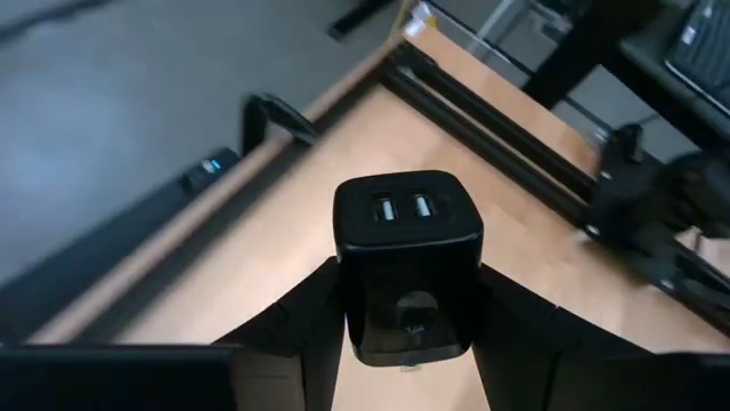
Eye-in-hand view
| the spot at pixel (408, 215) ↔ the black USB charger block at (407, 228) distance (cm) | 0.4 |
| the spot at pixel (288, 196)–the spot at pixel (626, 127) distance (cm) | 51.0 |
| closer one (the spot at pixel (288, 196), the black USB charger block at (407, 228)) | black USB charger block at (407, 228) |
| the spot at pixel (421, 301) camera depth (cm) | 8.7 |
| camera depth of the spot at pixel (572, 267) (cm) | 42.1 |
